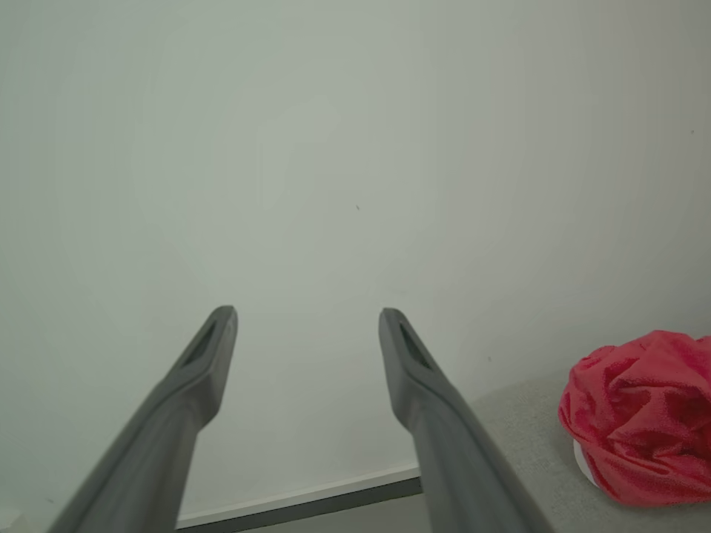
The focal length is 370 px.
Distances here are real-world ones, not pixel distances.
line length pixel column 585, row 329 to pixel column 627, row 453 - 49 cm
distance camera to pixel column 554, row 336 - 70 cm
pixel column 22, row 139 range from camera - 57 cm
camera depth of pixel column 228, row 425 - 70 cm
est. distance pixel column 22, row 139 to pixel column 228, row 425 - 65 cm
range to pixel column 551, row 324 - 69 cm
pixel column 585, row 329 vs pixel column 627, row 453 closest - pixel column 627, row 453
